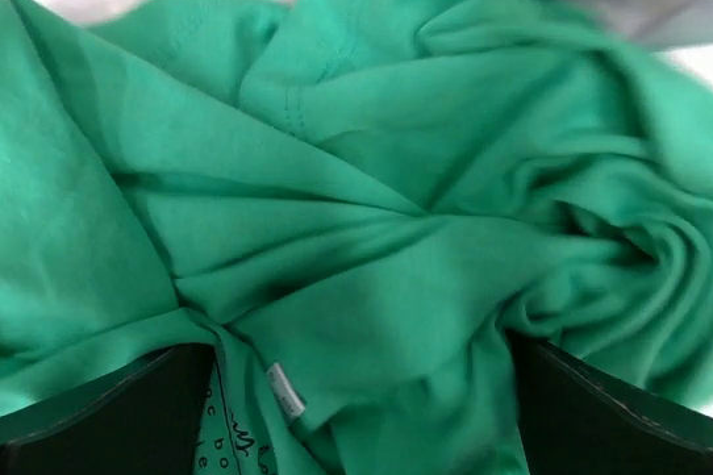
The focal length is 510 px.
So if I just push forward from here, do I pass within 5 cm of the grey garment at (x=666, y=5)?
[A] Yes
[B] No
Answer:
[B] No
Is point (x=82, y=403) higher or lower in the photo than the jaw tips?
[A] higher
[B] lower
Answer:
[B] lower
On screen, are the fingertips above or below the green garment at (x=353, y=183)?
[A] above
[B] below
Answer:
[B] below
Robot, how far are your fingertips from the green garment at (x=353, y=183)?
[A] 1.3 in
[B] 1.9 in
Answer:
[B] 1.9 in
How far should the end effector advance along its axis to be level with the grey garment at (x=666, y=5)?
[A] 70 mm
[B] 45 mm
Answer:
[A] 70 mm
